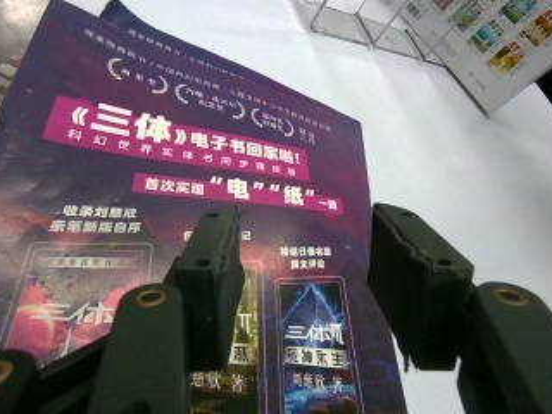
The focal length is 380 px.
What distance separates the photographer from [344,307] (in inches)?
6.89

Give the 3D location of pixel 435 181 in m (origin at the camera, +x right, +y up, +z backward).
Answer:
(0.131, 0.020, -0.306)

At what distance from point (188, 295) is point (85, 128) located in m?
0.11

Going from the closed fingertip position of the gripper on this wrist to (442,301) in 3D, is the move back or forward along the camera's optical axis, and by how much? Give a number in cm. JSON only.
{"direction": "back", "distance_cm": 4.0}

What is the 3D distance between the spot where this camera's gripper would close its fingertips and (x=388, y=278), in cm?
3.0

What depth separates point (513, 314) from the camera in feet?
0.20

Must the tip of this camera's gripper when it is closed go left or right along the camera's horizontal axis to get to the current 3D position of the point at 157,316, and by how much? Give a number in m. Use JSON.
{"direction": "left", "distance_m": 0.030}

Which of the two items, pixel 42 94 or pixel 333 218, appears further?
pixel 333 218

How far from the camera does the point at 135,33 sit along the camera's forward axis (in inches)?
8.03

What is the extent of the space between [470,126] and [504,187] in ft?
0.25

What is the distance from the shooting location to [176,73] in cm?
20.3

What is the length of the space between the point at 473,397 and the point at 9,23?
0.24 metres

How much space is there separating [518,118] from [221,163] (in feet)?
1.51

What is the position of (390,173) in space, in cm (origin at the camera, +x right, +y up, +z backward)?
(8.7, 2.5, -28.3)

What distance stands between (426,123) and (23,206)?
33.0 cm

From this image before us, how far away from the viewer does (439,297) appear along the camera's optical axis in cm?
7.3

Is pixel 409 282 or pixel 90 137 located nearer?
pixel 409 282

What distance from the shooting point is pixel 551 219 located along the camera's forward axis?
0.37 meters

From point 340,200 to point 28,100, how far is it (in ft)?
0.52

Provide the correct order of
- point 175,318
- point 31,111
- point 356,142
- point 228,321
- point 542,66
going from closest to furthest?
point 175,318, point 228,321, point 31,111, point 356,142, point 542,66

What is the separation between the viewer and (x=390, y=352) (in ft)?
0.57

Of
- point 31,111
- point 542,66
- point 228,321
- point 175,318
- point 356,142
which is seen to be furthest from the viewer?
point 542,66

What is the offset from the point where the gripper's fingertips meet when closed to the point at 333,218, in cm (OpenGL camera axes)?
(2.2, 0.1, -9.2)

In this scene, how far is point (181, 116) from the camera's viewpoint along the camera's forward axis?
0.615 feet

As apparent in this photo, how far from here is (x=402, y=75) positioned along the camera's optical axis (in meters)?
0.38

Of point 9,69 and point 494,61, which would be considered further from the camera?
point 494,61

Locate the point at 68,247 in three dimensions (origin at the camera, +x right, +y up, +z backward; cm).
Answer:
(-7.2, -1.4, -12.9)
